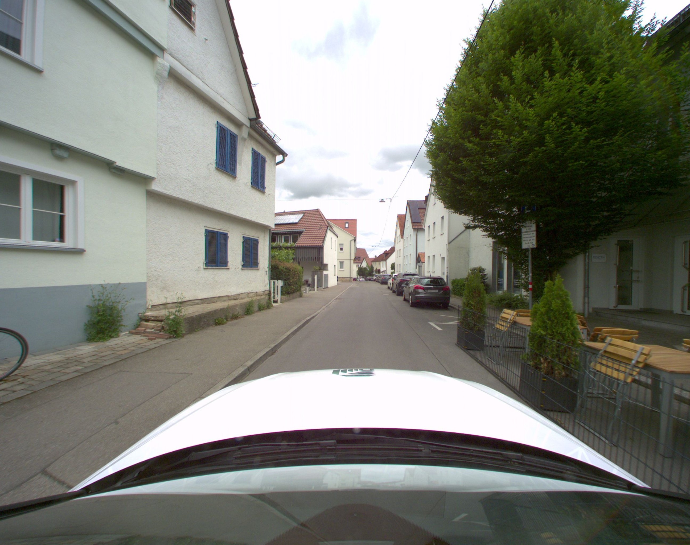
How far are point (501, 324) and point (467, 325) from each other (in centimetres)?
89

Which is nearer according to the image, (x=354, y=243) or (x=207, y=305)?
(x=207, y=305)

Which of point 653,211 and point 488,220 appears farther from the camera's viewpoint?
point 488,220

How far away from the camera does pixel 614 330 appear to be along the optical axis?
10.4 feet

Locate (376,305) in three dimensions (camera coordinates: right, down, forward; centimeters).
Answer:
(126, 162, 1224)

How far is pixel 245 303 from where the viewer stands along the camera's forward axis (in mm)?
8311

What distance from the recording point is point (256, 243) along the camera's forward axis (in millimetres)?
9599

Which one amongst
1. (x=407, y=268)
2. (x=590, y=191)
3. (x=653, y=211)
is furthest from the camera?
(x=407, y=268)

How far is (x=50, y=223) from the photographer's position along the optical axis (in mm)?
4572

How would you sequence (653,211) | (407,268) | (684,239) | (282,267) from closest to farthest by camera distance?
(653,211)
(684,239)
(282,267)
(407,268)

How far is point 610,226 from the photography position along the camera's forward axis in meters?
7.25

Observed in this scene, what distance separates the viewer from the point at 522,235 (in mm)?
8155

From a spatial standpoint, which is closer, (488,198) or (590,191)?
(590,191)

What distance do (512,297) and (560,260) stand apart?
2.90m

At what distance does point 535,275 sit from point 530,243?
1.02 m

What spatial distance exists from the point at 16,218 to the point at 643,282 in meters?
14.7

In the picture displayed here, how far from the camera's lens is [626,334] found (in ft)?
10.1

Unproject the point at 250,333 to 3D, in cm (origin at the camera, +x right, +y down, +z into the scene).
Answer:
(-229, 140, 592)

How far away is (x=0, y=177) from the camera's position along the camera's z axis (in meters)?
4.01

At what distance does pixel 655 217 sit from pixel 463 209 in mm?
4326

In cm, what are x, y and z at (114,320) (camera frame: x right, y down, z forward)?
(-453, 93, 497)

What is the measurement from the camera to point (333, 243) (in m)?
27.7

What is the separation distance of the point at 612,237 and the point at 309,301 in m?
11.7
